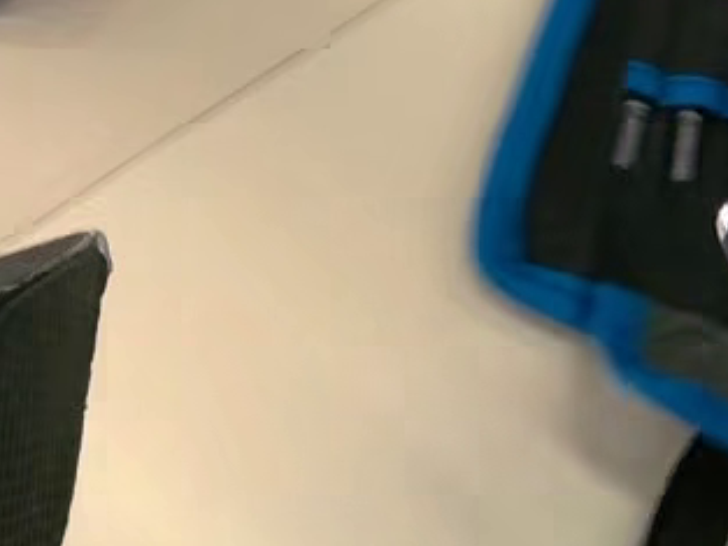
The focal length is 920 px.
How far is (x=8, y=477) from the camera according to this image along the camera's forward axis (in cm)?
7.3

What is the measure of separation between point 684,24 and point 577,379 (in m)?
0.12

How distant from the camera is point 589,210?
0.21m

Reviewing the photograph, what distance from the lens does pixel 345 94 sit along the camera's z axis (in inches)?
9.82

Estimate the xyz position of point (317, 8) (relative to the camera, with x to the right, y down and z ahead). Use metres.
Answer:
(-0.014, -0.083, 0.278)

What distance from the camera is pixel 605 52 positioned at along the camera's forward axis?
0.823ft

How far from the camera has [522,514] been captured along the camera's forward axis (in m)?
0.17

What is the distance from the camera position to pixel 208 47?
26.8 centimetres

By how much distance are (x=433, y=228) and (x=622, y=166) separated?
5.0 centimetres

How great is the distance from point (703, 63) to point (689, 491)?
0.12 metres

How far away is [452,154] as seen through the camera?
0.23 meters

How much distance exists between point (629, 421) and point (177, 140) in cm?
13.3

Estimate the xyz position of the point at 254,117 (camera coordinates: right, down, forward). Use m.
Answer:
(-0.030, -0.043, 0.246)

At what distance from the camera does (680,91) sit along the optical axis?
0.24 meters

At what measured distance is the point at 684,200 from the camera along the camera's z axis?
8.57 inches

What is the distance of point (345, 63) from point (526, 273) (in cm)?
8.9

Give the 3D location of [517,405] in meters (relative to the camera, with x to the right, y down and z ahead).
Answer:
(0.030, 0.026, 0.187)
